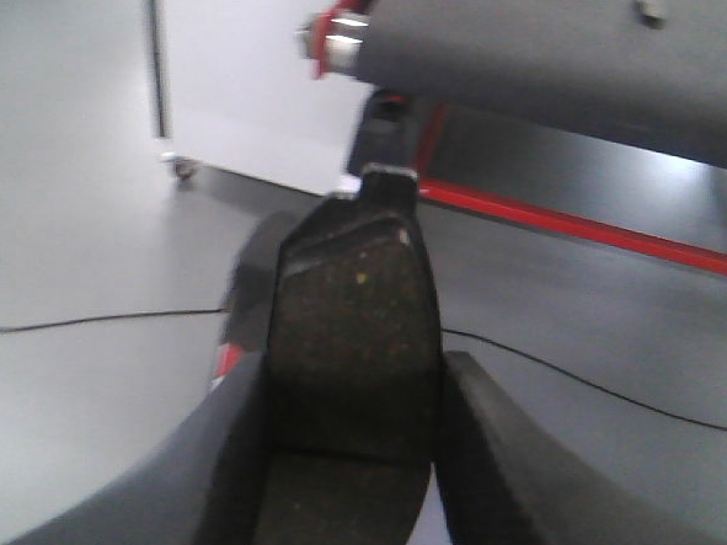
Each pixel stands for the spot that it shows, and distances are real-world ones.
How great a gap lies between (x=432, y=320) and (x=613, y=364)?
4.907ft

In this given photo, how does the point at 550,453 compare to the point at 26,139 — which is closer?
the point at 550,453

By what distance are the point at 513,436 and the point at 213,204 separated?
1.70 meters

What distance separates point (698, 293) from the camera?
1.70m

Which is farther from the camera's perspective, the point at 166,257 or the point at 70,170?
the point at 70,170

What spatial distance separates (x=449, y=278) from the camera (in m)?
1.63

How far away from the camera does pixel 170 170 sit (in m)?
1.82

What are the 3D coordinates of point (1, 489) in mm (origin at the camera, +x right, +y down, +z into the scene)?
(-639, 382, 1090)

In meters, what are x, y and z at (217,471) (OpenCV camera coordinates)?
(-0.020, 0.028, 0.085)

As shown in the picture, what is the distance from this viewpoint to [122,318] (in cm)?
139.8

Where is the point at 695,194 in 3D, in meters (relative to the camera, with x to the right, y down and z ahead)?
(1.094, -0.257, 2.016)

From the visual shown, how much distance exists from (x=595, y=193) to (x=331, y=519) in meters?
2.01

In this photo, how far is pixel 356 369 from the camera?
0.415 ft

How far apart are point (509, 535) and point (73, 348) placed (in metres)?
1.41

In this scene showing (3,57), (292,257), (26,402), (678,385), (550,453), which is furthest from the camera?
(3,57)

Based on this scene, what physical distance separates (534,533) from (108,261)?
5.218ft

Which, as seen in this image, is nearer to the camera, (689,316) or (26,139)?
(689,316)

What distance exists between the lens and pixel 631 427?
136.3cm

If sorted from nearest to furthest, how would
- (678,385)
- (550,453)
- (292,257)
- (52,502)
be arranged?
1. (550,453)
2. (292,257)
3. (52,502)
4. (678,385)

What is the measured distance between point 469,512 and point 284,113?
1486 millimetres

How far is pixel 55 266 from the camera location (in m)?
1.49

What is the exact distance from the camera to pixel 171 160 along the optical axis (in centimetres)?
173.0

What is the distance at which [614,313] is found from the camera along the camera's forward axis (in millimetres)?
1607
